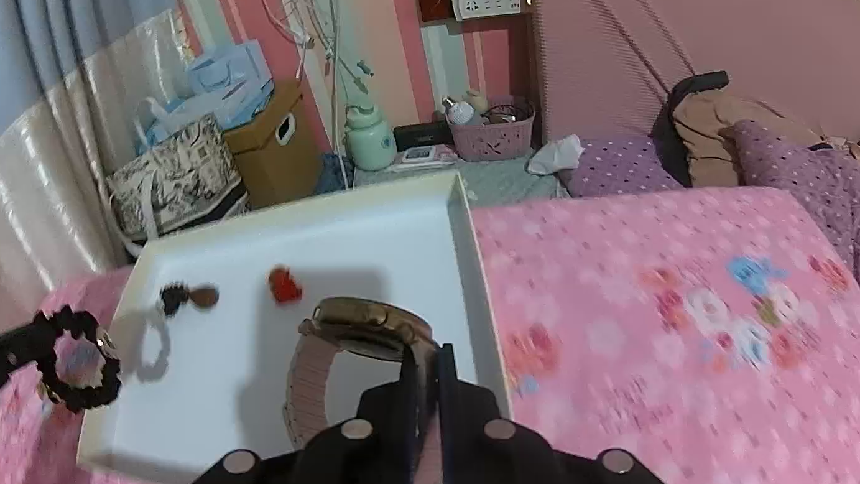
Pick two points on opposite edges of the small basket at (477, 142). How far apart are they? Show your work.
Real size ~ 18.3 cm
Edge pixels: (453, 139), (533, 124)
Apparent size = sqrt((533 - 453)**2 + (139 - 124)**2) = 81 px
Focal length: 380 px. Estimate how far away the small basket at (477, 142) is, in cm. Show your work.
Distance = focal length * real size / apparent size = 380 * 18.3 / 81 = 85.9 cm
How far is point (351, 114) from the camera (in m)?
0.829
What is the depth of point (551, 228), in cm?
28.6
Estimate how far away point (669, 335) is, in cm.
20.5
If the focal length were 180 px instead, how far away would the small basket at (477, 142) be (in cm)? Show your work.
Distance = focal length * real size / apparent size = 180 * 18.3 / 81 = 40.7 cm
